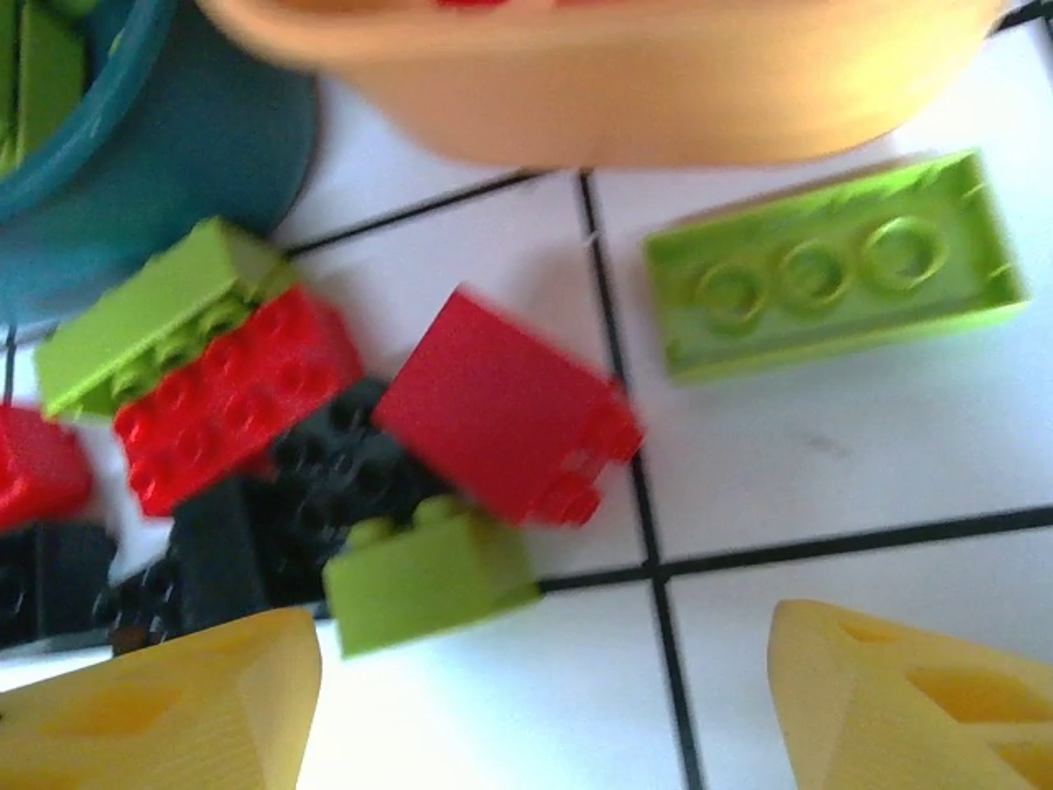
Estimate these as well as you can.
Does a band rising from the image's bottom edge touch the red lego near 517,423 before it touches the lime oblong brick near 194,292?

yes

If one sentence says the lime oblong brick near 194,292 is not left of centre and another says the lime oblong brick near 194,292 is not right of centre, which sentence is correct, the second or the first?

the second

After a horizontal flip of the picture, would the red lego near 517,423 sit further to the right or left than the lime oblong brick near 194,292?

left

